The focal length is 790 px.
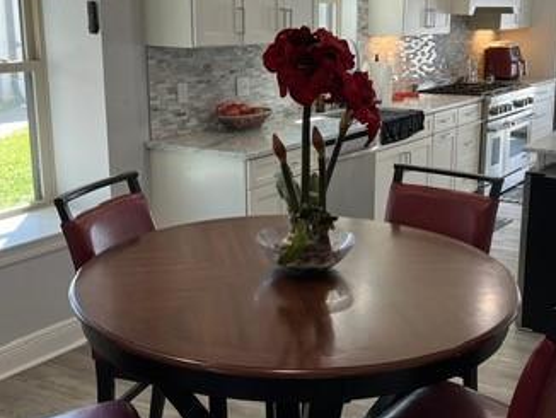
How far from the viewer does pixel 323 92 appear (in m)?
1.84

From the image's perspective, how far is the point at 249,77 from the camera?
15.2 feet

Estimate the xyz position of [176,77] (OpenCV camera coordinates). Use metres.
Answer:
(-0.52, -0.67, 4.11)

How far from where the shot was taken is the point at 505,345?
11.9ft

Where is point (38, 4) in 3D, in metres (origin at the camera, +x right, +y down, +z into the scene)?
(-1.10, -0.94, 3.75)

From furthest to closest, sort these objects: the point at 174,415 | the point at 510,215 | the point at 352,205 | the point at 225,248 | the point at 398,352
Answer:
the point at 510,215 → the point at 352,205 → the point at 174,415 → the point at 225,248 → the point at 398,352

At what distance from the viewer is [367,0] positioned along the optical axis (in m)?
5.64

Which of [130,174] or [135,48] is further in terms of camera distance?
[135,48]

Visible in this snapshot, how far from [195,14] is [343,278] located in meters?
2.08

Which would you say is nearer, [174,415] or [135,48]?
[174,415]

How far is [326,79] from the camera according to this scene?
71.6 inches

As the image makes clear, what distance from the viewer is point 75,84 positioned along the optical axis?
3.77 meters

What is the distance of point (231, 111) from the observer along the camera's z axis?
4.33 meters

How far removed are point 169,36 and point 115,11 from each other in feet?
0.90

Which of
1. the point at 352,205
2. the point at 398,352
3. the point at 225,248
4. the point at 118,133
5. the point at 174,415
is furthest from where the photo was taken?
the point at 352,205

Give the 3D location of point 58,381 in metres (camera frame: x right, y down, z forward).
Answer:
(-0.90, 0.71, 3.37)

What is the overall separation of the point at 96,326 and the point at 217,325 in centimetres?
27

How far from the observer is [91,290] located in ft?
6.59

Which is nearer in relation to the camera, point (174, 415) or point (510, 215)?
point (174, 415)

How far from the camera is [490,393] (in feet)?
10.4

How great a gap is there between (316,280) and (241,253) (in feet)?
1.05

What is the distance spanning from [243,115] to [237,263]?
87.8 inches

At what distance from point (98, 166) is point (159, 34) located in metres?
0.69
